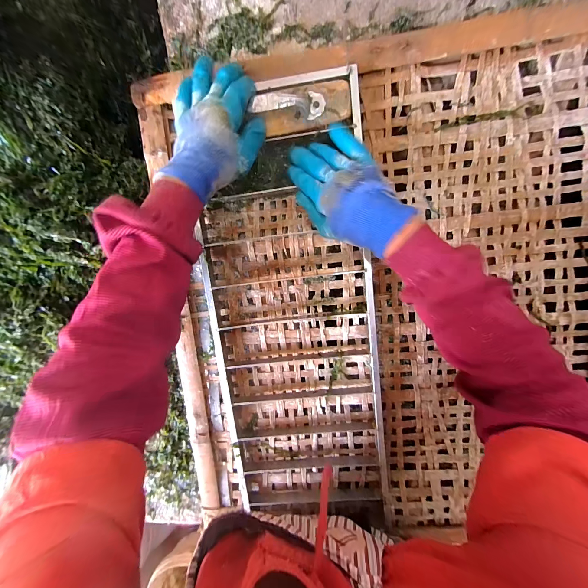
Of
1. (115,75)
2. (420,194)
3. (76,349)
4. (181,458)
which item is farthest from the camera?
(181,458)

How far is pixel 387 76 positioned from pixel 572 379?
0.402m

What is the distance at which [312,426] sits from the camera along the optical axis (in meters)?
0.423

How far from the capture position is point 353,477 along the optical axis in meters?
0.431

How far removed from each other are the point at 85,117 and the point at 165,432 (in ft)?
1.846

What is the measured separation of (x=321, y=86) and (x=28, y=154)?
447 mm

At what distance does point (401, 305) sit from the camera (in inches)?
15.08

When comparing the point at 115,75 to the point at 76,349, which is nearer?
the point at 76,349

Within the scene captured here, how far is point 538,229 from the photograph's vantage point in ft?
1.152

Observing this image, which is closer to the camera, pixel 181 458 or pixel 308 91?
pixel 308 91

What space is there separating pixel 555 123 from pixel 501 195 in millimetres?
104

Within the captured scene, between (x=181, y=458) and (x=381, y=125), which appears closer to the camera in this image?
(x=381, y=125)

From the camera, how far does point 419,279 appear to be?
0.265 metres

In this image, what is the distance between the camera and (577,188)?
33.6cm

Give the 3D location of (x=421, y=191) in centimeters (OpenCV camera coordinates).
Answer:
(18.0, -14.6, 35.4)

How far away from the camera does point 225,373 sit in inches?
15.55

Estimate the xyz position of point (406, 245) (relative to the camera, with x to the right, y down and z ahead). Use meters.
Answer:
(0.121, -0.052, 0.268)

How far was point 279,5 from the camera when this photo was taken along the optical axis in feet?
1.138

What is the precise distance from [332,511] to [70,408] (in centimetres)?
46.5

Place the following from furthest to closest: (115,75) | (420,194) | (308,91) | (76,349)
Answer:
(115,75)
(420,194)
(308,91)
(76,349)

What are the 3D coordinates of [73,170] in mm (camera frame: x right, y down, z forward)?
(-351, -196, 397)

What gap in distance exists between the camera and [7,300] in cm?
43.5

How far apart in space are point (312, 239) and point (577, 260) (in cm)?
37.4
